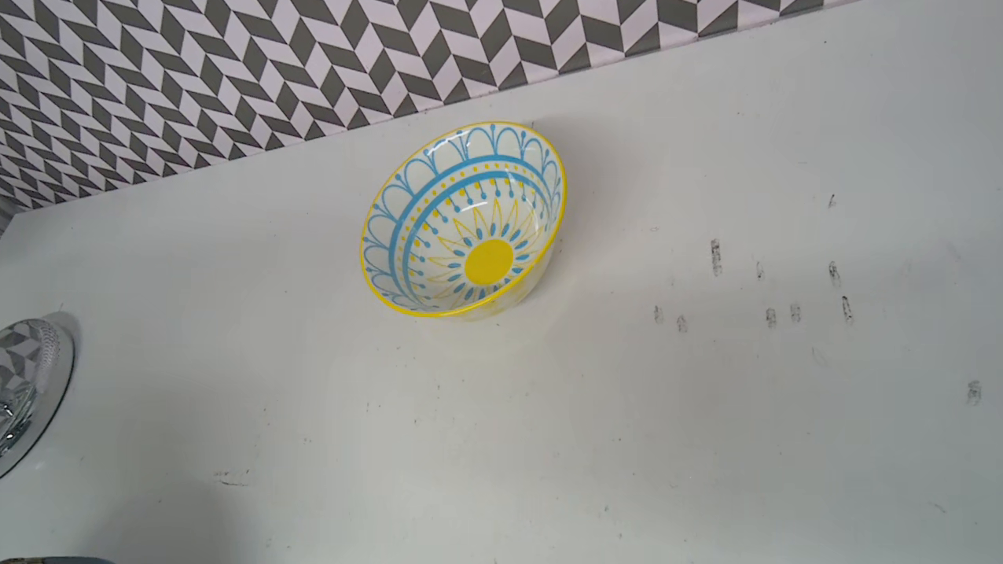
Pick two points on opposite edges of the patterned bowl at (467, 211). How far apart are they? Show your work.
True size: about 10.8 cm
Edges: (460, 316), (467, 126)
Size in pixels = sqrt((467 - 460)^2 + (316 - 126)^2) = 190 px
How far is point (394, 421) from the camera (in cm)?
30.5
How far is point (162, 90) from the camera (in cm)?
46.2
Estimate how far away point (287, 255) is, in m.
0.416
